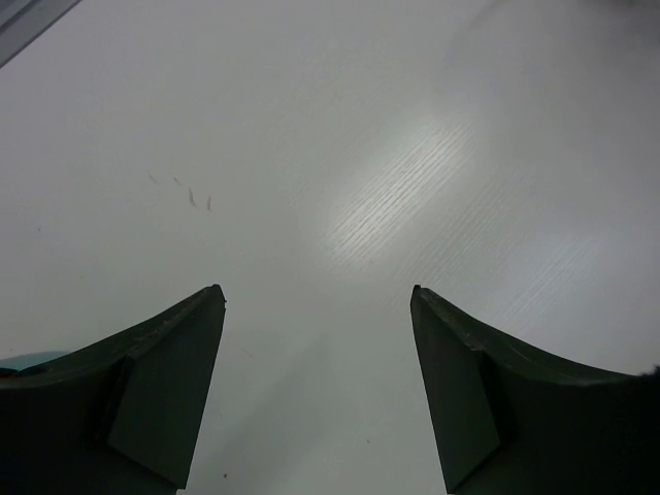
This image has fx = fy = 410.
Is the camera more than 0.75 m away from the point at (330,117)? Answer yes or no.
no
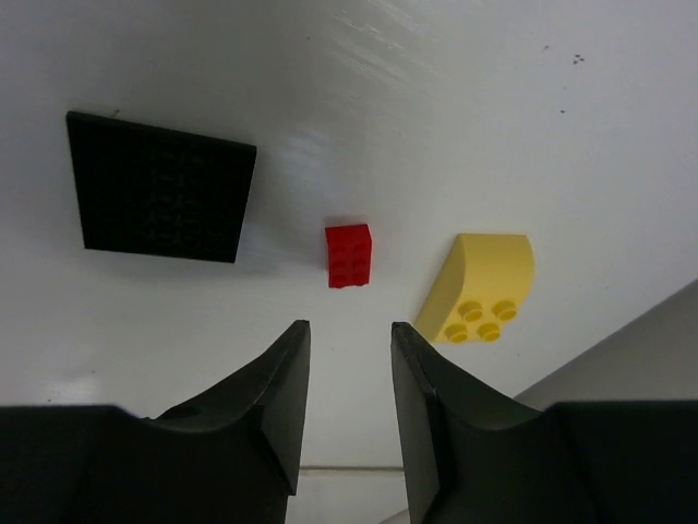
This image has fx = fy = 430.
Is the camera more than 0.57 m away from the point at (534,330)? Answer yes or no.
no
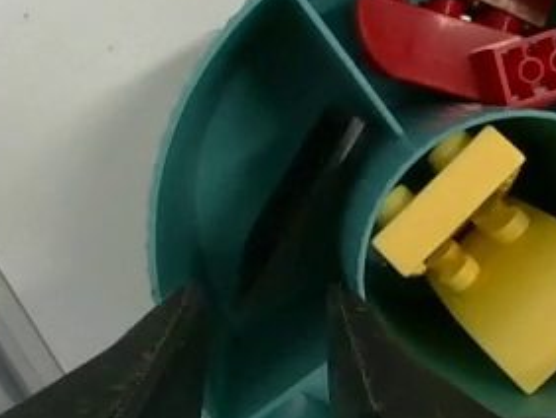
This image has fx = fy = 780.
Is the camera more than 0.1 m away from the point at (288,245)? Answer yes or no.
yes
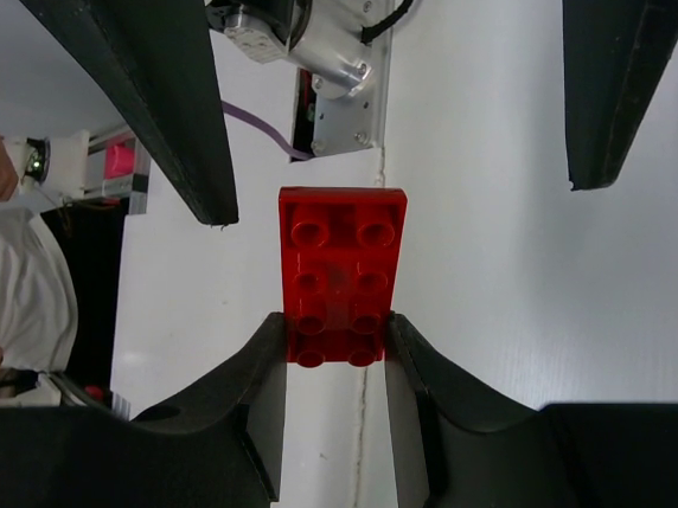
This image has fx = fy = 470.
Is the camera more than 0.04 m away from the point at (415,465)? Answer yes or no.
yes
